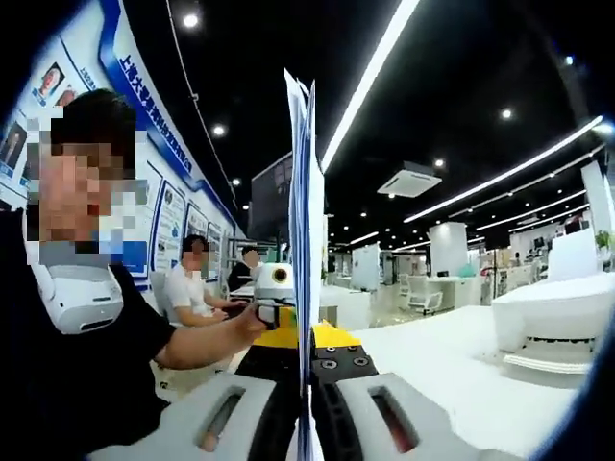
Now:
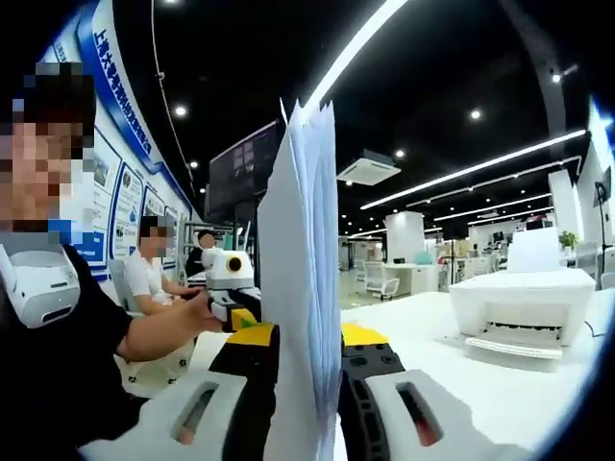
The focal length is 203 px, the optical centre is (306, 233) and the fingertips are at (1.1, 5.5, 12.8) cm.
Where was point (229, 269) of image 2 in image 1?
[274, 279]
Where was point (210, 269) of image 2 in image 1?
[257, 278]
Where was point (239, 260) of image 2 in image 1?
[285, 271]
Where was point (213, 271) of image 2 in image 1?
[260, 280]
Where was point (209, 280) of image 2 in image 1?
[255, 290]
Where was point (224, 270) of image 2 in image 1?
[270, 280]
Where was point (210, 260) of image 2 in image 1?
[257, 271]
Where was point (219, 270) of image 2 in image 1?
[265, 279]
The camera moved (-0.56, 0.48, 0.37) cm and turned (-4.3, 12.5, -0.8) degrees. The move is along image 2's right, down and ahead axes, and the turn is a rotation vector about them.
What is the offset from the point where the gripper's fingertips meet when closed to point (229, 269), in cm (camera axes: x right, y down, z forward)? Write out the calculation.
Same point in image 1: (274, 279)
Lens distortion: small
With the camera's turn undone = (274, 279) rotated by (4.3, -12.5, 0.8) degrees = (226, 265)
Parallax in y = 265 - 269 = -4 px, too small to triangulate
Depth ~ 31.0 cm
Right of the camera ~ -12.6 cm
Down from the camera ~ 5.8 cm
From the fingertips = (right, down, depth) - fingertips = (-12.6, 5.8, 31.0) - (1.1, 5.5, 12.8) = (-13.7, 0.3, 18.2) cm
Is that point where the fingertips would close? no
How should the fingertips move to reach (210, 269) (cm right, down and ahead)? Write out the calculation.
Same point in image 1: (257, 278)
Lens distortion: small
With the camera's turn undone = (257, 278) rotated by (4.3, -12.5, 0.8) degrees = (207, 264)
Parallax in y = 264 - 269 = -5 px, too small to triangulate
Depth ~ 31.0 cm
Right of the camera ~ -16.0 cm
Down from the camera ~ 6.0 cm
From the fingertips = (right, down, depth) - fingertips = (-16.0, 6.0, 31.0) - (1.1, 5.5, 12.8) = (-17.1, 0.5, 18.2) cm
Is that point where the fingertips would close? no
